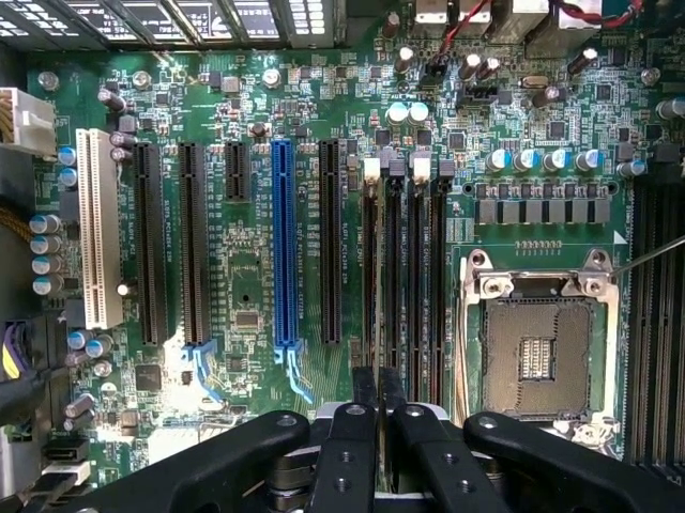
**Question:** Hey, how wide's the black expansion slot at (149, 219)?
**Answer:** About 1 centimetre.

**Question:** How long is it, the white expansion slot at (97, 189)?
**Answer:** About 8 centimetres.

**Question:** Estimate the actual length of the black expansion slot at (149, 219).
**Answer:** About 9 centimetres.

